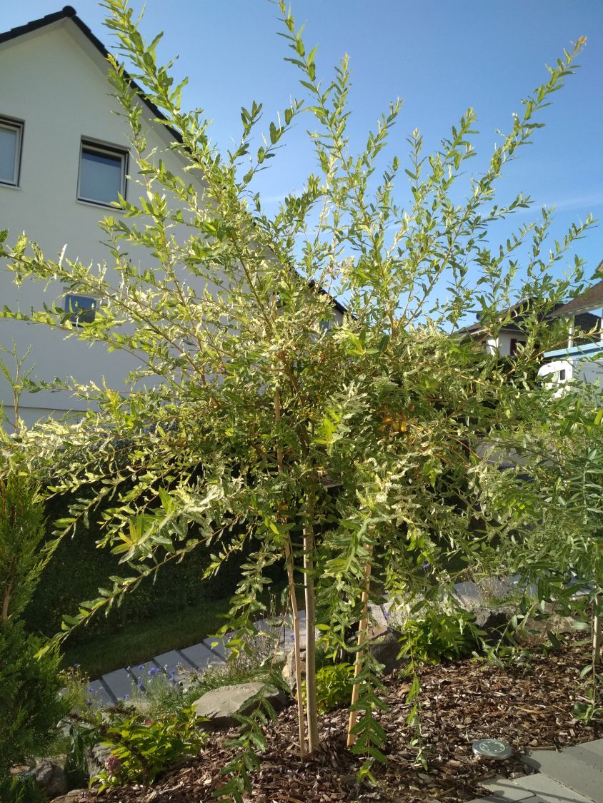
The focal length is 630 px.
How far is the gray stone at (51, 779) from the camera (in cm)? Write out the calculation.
Edges: (51, 758), (51, 799)
Actual size ~ 21.1 cm
Apparent size = 799 - 758 = 41 px
Depth = focal length * actual size / apparent size = 630 * 21.1 / 41 = 324.2 cm
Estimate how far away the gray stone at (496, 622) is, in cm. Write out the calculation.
Edges: (474, 613), (513, 613)
Actual size ~ 29.2 cm
Apparent size = 513 - 474 = 39 px
Depth = focal length * actual size / apparent size = 630 * 29.2 / 39 = 471.7 cm
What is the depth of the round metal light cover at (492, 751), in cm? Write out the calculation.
Edges: (471, 747), (512, 752)
Actual size ~ 19.0 cm
Apparent size = sqrt((512 - 471)**2 + (752 - 747)**2) = 41 px
Depth = focal length * actual size / apparent size = 630 * 19.0 / 41 = 292.0 cm
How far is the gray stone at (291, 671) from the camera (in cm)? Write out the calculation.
Edges: (293, 649), (292, 690)
Actual size ~ 27.5 cm
Apparent size = sqrt((293 - 292)**2 + (690 - 649)**2) = 41 px
Depth = focal length * actual size / apparent size = 630 * 27.5 / 41 = 422.6 cm
